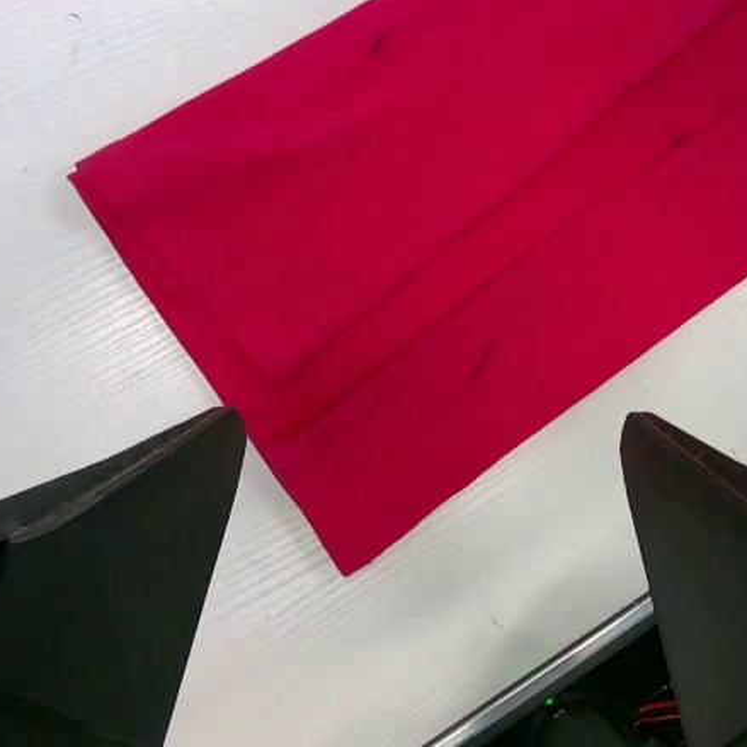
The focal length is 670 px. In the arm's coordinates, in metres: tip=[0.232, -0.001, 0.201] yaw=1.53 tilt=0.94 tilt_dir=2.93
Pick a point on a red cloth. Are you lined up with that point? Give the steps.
Red cloth: pixel (426, 223)
Spot straight below the gripper: (360, 395)
Offset right in the image ≈ 0.032 m
Offset up in the image ≈ 0.085 m
Image right, in the arm's axes = (cos(yaw), sin(yaw)) = (cos(1.53), sin(1.53)) = (0.041, 0.999)
Image up, in the arm's axes = (-sin(yaw), cos(yaw)) = (-0.999, 0.041)
Move = offset right × image right + offset up × image up = 0.032 × (0.041, 0.999) + 0.085 × (-0.999, 0.041) = (-0.084, 0.035) m
Goal = tip + move = (0.232, -0.001) + (-0.084, 0.035) = (0.148, 0.034) m
Length of the move = √((-0.084)² + 0.035²) = 0.091 m
Lined up (within 0.02 m)? 0.091 ≥ 0.02, so no
